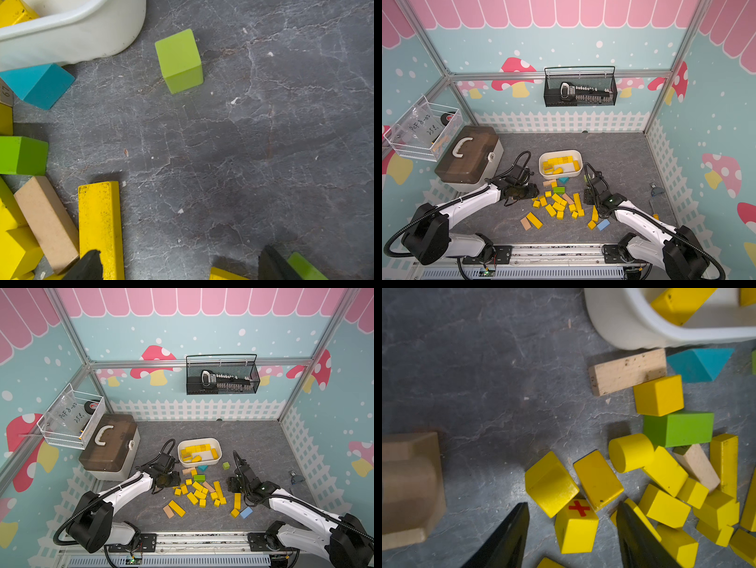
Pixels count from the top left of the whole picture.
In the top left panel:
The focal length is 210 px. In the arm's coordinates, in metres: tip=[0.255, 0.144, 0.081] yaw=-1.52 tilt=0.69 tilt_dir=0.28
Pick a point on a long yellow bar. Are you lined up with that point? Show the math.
Long yellow bar: pixel (100, 241)
Spot straight below the gripper: (195, 236)
Gap right in the picture ~ -0.071 m
Gap up in the picture ~ -0.004 m
Picture right, in the arm's axes = (cos(yaw), sin(yaw)) = (cos(-1.52), sin(-1.52)) = (0.051, -0.999)
Picture up, in the arm's axes = (-sin(yaw), cos(yaw)) = (0.999, 0.051)
Move = gap right * picture right + gap up * picture up = -0.071 * (0.051, -0.999) + (-0.004) * (0.999, 0.051) = (-0.008, 0.071) m
New position = tip + move = (0.255, 0.144) + (-0.008, 0.071) = (0.247, 0.215) m
Distance to move = sqrt((-0.008)**2 + 0.071**2) = 0.071 m
Lined up (within 0.02 m)? 0.071 >= 0.02, so no
